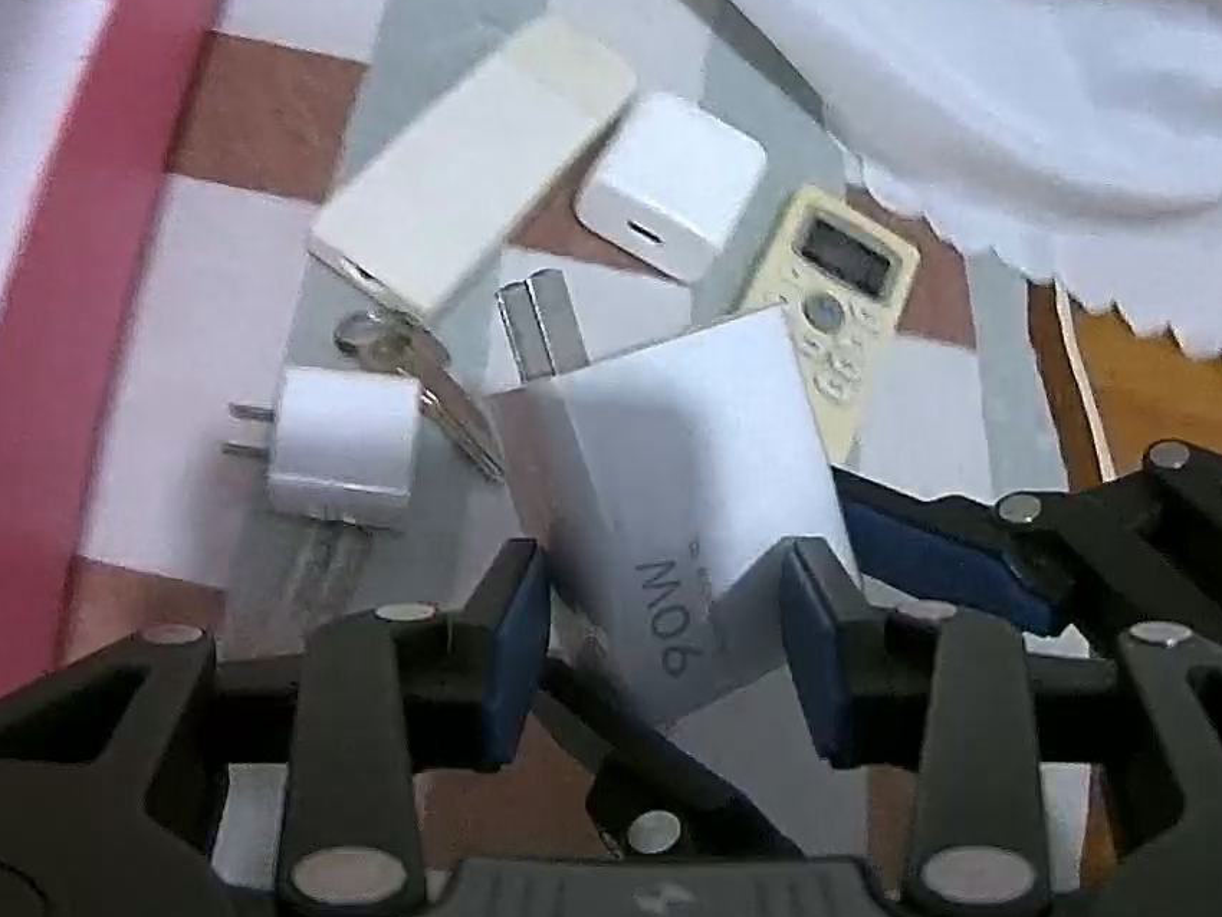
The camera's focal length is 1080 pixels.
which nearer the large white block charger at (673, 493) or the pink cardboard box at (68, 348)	large white block charger
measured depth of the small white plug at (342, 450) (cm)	28
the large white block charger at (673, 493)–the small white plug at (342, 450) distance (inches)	6
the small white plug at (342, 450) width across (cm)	4
